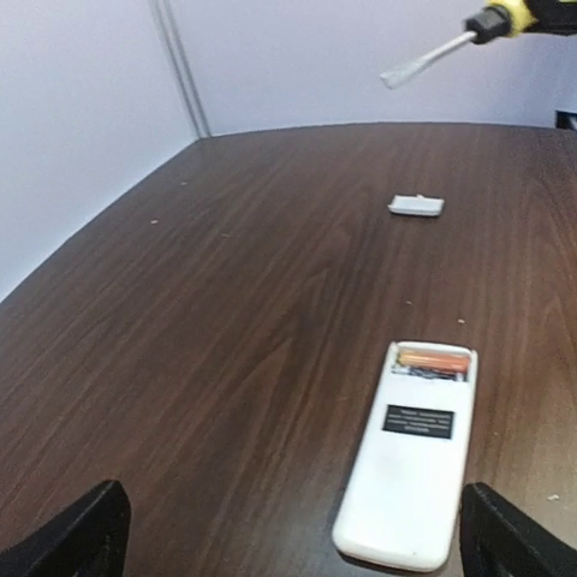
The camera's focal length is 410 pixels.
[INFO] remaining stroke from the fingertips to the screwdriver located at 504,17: 8.9 centimeters
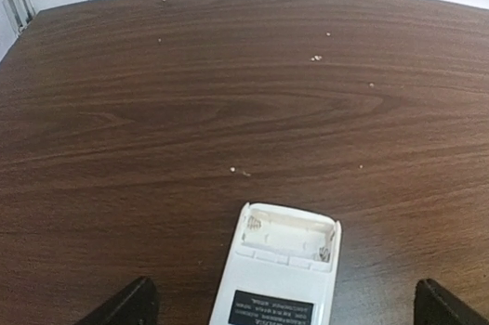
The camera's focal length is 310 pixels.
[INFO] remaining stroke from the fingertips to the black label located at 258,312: 1.9 centimeters
